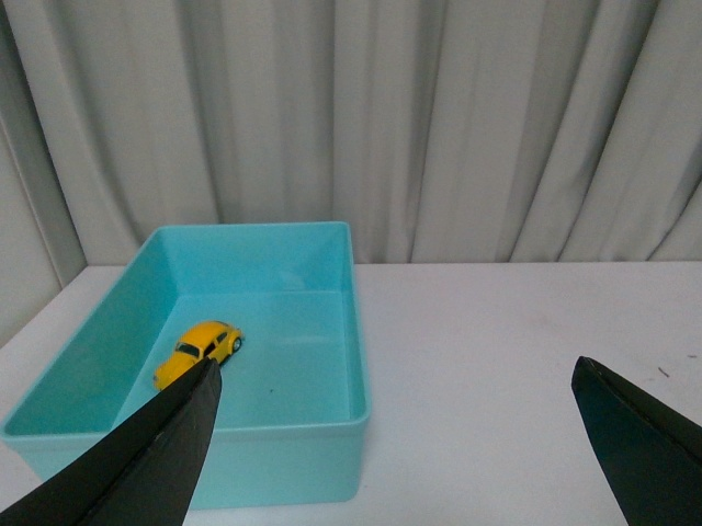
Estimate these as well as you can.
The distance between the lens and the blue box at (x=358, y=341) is 35 cm.
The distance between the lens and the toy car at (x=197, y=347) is 43 cm.
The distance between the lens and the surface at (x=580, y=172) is 60 cm.
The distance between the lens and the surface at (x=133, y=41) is 49 cm.
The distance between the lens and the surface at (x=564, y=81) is 55 cm.
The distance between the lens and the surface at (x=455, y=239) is 64 cm.
